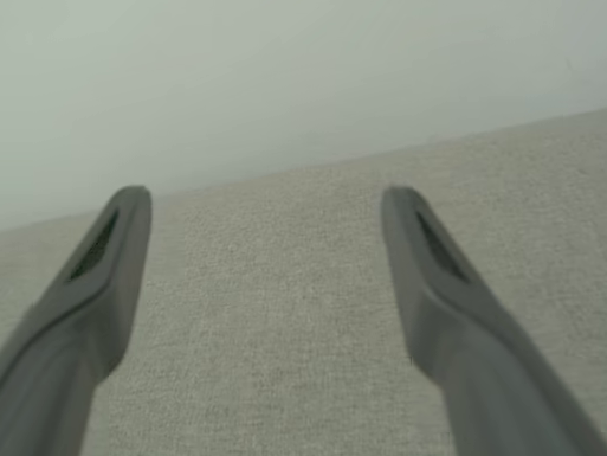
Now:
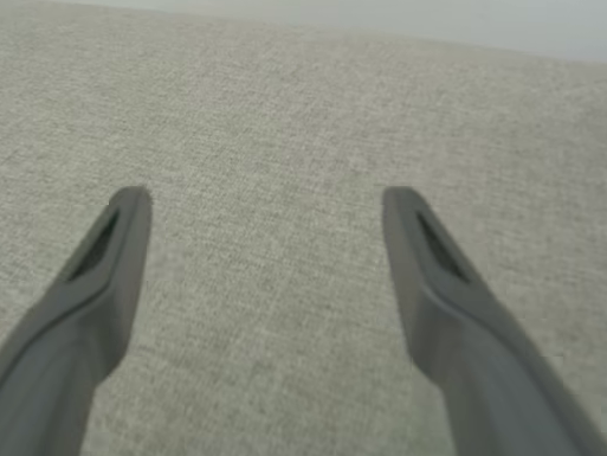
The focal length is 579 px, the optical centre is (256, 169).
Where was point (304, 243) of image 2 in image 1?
[214, 287]
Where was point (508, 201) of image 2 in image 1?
[298, 240]
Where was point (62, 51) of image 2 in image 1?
[67, 247]
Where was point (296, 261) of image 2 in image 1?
[212, 294]
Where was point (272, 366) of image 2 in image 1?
[209, 331]
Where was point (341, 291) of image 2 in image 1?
[232, 298]
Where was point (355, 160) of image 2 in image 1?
[232, 246]
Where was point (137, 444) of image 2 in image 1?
[164, 373]
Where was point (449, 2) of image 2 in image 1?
[292, 141]
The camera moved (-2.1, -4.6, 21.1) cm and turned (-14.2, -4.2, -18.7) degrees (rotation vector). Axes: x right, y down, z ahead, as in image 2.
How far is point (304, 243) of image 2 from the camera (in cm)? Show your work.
Same point in image 1: (214, 287)
Lens distortion: small
Corrected for the turn = (214, 287) rotated by (14.2, 4.2, 18.7) degrees = (245, 132)
Parallax in y = 132 - 243 = -111 px
Pixels from centre = 132 - 169 = -37 px
Depth = (focal length * move down - pixels from centre * move ahead) / parallax = (579 * (-4.6) - (-37) * 21.1) / (-111) = (-2663.4 - (-780.7)) / (-111) = -1882.7 / (-111) = 17.0 cm
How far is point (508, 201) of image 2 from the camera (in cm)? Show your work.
Same point in image 1: (298, 240)
Lens distortion: small
Corrected for the turn = (298, 240) rotated by (14.2, 4.2, 18.7) degrees = (338, 115)
Parallax in x = 338 - 508 = -170 px
Pixels from centre = 338 - 256 = 82 px
Depth = (focal length * move right - pixels from centre * move ahead) / parallax = (579 * (-2.1) - 82 * 21.1) / (-170) = (-1215.9 - 1730.2) / (-170) = -2946.1 / (-170) = 17.3 cm
